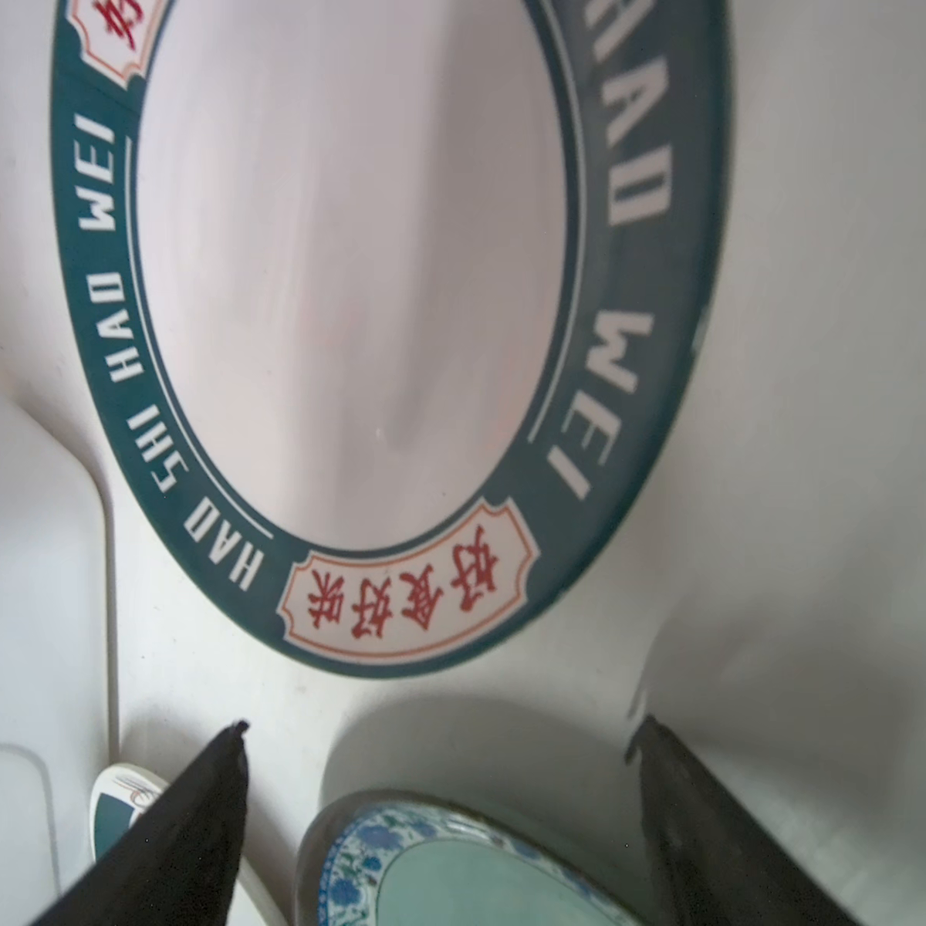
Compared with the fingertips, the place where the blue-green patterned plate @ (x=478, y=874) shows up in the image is lower.
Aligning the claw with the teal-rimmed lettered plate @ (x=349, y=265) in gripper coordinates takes 2.0 cm to the left and 7.1 cm up.
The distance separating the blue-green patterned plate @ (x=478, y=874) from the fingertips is 5.6 cm.
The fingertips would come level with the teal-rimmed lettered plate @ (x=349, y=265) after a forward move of 6.0 cm.
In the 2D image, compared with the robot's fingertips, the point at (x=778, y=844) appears lower.
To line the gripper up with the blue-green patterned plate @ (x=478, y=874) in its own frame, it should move 0.9 cm to the right and 5.5 cm down.
